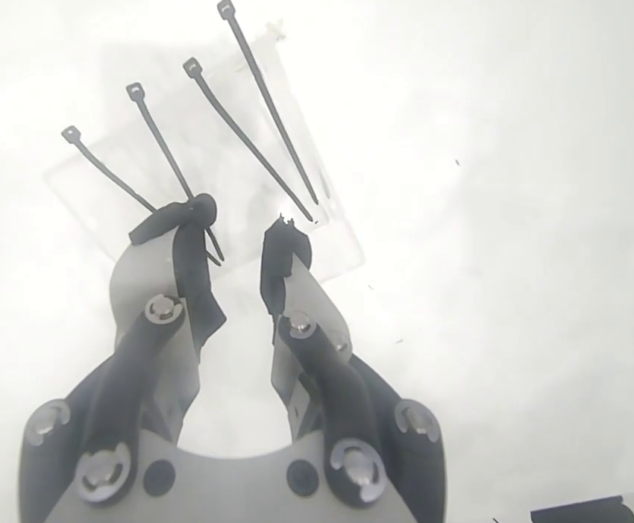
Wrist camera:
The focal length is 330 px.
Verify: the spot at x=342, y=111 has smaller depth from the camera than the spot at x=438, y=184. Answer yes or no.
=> yes
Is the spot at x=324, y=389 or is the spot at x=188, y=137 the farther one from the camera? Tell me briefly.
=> The farther one is the spot at x=188, y=137.
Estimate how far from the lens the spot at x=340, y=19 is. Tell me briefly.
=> 14.0 cm, roughly.
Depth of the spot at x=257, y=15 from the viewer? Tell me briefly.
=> Around 13.1 cm.
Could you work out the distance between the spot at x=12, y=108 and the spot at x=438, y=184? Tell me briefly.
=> About 21.3 cm apart.
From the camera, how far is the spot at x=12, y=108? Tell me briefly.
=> Roughly 12.1 cm.
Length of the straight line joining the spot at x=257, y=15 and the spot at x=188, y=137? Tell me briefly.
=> About 5.9 cm apart.
